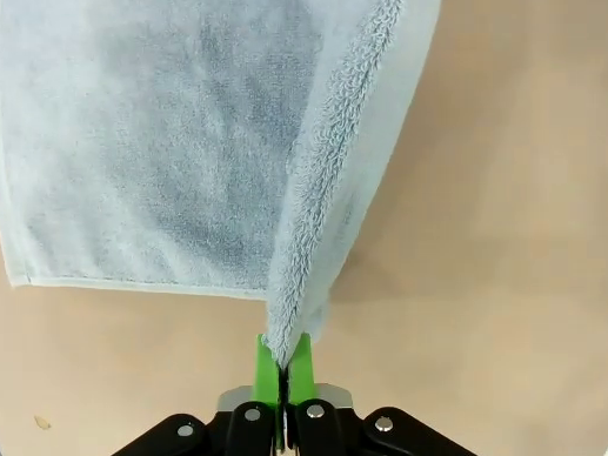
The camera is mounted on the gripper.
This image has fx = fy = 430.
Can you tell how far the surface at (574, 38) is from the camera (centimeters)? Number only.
18.1

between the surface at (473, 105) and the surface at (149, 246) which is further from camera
surface at (149, 246)

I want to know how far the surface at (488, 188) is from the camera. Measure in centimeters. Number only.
21.2

